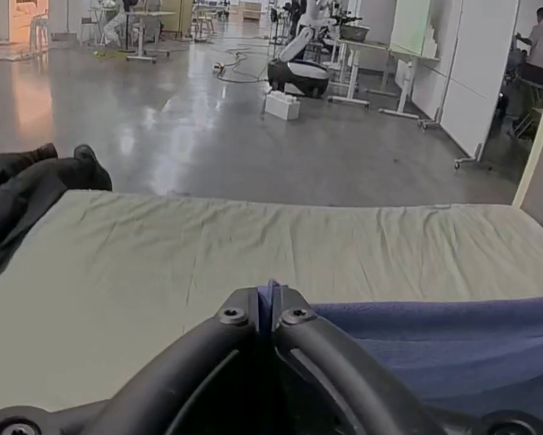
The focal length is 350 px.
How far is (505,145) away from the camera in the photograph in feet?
11.035

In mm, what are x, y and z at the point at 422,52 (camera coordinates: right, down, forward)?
(1632, -1666, 3202)

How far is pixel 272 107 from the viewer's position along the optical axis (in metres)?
3.143

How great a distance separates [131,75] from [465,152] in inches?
156.28

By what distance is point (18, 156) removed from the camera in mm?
1001

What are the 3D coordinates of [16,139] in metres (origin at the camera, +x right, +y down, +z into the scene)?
(-1.937, -0.491, 2.165)

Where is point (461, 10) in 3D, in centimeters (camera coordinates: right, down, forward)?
(188.4, -189.9, 266.0)

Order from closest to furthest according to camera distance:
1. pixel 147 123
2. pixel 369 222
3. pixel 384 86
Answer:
pixel 369 222
pixel 147 123
pixel 384 86

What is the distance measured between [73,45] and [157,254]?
654.5cm

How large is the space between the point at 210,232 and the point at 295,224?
0.734 ft

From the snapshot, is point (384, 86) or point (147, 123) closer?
point (147, 123)

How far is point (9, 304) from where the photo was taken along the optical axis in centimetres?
55.4

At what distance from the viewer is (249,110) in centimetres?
324.9

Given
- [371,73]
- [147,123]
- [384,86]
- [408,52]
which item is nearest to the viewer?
[147,123]

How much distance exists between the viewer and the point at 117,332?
0.576 metres

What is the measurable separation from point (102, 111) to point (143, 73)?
1545mm

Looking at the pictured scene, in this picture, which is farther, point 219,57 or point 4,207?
point 219,57

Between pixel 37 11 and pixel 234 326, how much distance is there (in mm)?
7891

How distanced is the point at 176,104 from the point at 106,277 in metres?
2.888

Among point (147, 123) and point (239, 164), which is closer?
point (239, 164)

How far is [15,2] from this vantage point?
484.0 cm

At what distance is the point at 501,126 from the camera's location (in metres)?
4.237

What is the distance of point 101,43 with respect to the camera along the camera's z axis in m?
5.291
